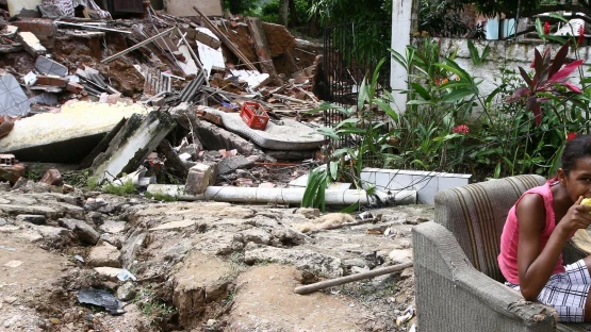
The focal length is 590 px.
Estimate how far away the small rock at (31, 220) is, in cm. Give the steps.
Endpoints: (16, 218), (46, 220)
Real size ≈ 25.4 cm
Size in pixels = √((46 - 16)² + (220 - 218)²) = 30 px
Distance from the camera = focal length · real size / size in pixels = 590 · 25.4 / 30 = 499.5 cm
